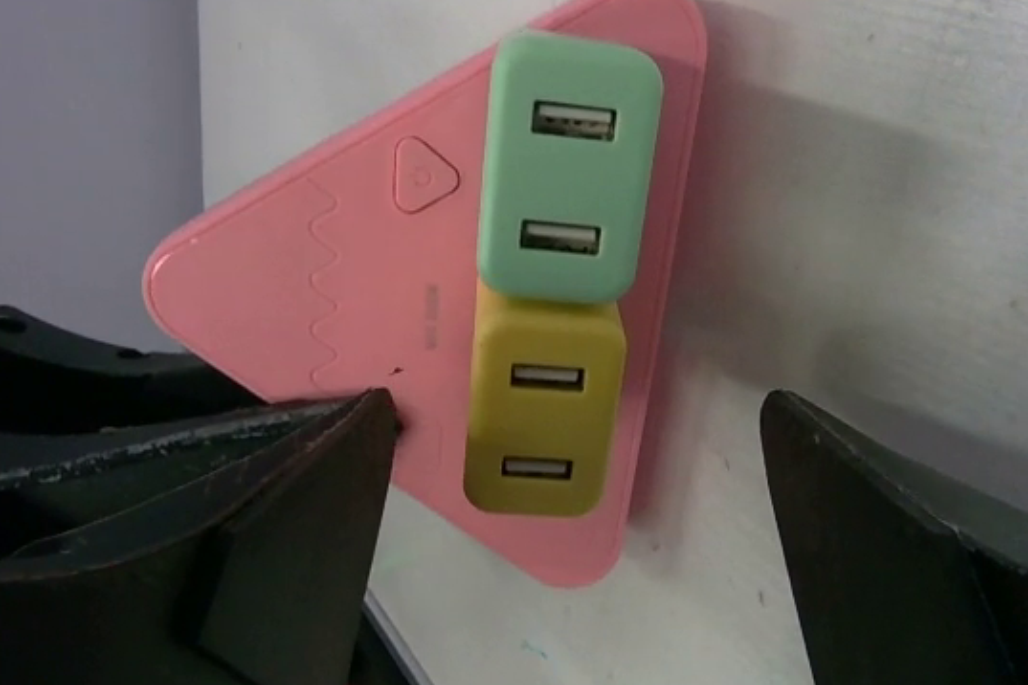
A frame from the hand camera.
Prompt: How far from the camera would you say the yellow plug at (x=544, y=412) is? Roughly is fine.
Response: 13 cm.

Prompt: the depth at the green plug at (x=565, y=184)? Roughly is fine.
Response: 12 cm.

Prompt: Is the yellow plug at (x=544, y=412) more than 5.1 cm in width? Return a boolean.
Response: False

